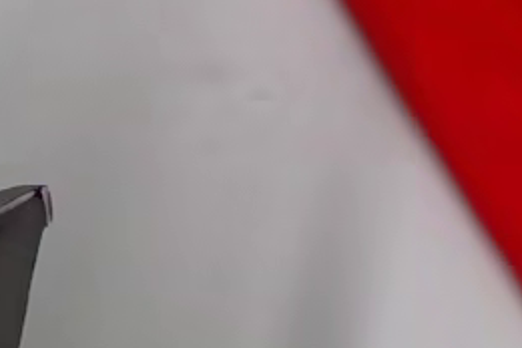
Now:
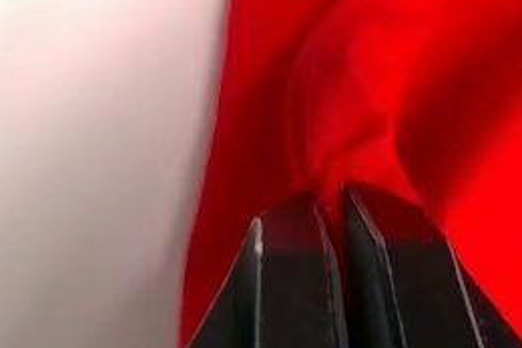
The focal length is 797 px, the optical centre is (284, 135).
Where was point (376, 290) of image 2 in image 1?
on the gripper
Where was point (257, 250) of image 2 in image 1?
on the gripper
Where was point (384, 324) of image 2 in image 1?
on the gripper
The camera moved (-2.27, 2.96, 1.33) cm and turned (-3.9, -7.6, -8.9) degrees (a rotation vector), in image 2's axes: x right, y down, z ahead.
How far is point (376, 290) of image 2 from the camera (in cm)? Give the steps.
Same point in image 1: it moves with the camera, so can't triangulate
Depth: about 7.2 cm
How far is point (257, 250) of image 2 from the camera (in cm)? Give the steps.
Same point in image 1: it moves with the camera, so can't triangulate
Depth: about 7.5 cm
